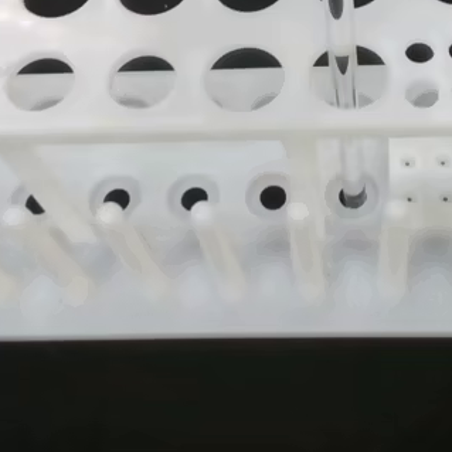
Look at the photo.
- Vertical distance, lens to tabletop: 28.8 centimetres
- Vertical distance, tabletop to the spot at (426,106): 8.7 centimetres
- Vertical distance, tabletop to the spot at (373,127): 8.8 centimetres
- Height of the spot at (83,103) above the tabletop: 8.9 centimetres
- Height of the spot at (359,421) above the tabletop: 0.0 centimetres
